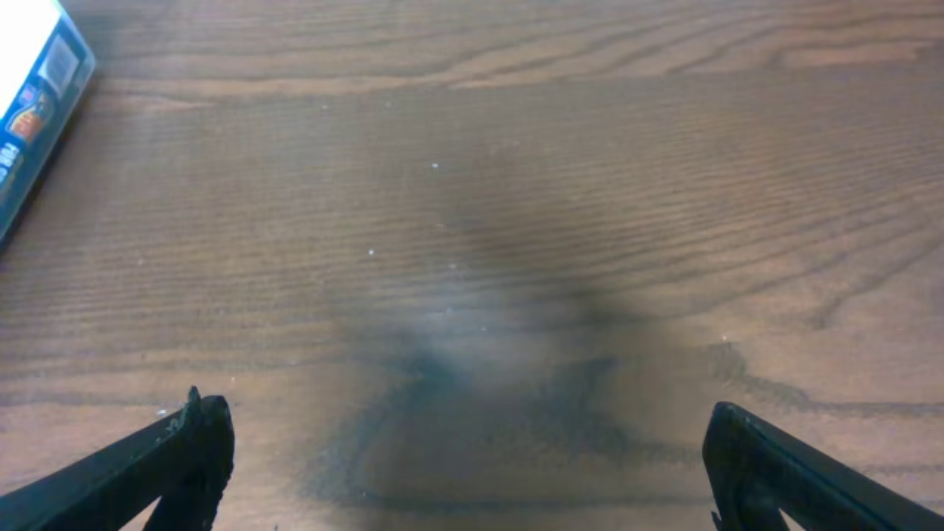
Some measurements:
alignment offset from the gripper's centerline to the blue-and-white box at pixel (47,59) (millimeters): 227 left / 65 up
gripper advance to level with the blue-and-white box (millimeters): 203
